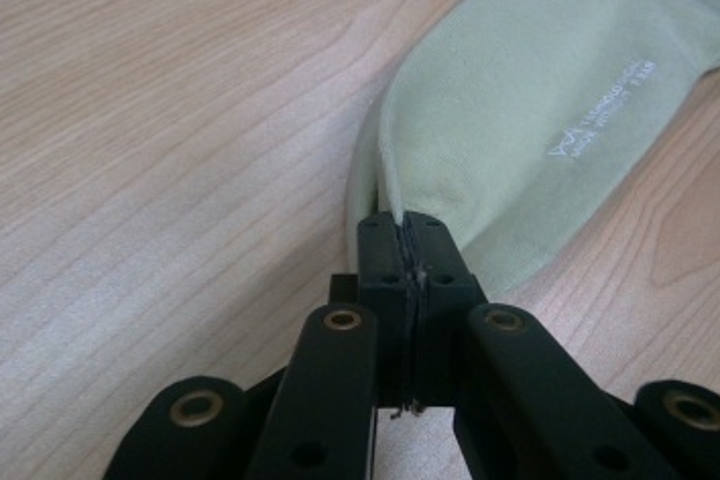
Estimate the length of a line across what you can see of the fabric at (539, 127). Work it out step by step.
Actual size ≈ 7.2 cm
Opposite edges: (435, 25), (608, 195)
Size in the image = √((608 - 435)² + (195 - 25)²) = 243 px
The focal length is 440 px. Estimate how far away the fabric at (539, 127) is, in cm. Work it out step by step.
Distance from the camera = focal length · actual size / size in the image = 440 · 7.2 / 243 = 13.0 cm
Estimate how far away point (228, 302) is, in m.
0.116
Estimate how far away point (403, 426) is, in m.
0.113
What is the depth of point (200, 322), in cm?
11.3
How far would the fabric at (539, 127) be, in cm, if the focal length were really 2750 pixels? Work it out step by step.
Distance from the camera = focal length · actual size / size in the image = 2750 · 7.2 / 243 = 81.5 cm
